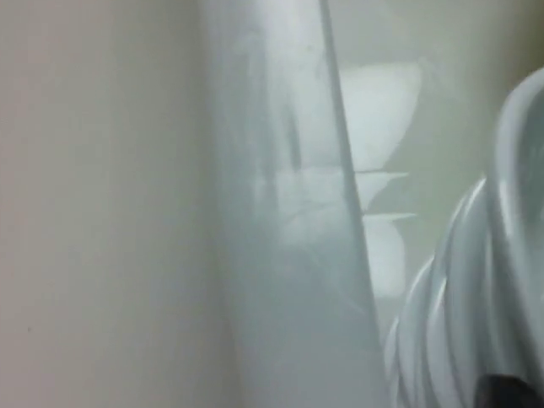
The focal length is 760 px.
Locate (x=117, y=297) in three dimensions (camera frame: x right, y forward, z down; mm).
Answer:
(-56, 287, 34)

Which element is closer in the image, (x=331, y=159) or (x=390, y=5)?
(x=331, y=159)

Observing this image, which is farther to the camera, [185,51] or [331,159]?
[185,51]

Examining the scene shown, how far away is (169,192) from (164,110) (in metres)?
0.038

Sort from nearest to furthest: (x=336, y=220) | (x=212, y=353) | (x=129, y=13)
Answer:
(x=336, y=220) → (x=212, y=353) → (x=129, y=13)

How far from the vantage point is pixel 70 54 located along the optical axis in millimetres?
338

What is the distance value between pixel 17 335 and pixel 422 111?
17.9 centimetres

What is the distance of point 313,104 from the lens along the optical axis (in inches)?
6.12

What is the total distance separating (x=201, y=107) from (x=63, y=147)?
0.184ft

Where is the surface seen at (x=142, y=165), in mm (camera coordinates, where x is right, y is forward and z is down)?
(-50, 312, -15)

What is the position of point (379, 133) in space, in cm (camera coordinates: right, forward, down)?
(4.5, 31.7, -2.9)

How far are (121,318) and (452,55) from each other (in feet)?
0.588

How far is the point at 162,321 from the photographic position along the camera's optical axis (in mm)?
281

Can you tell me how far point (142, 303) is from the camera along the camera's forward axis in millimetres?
285

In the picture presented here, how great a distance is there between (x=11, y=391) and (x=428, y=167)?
17.5cm

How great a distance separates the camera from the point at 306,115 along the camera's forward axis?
0.153 meters

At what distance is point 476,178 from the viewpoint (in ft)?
1.000

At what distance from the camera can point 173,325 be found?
0.281 meters

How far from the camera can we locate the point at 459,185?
303mm

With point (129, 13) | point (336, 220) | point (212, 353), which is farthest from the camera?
point (129, 13)

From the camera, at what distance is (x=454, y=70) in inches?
13.04

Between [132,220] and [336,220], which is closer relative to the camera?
[336,220]

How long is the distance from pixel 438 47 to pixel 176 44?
0.114m
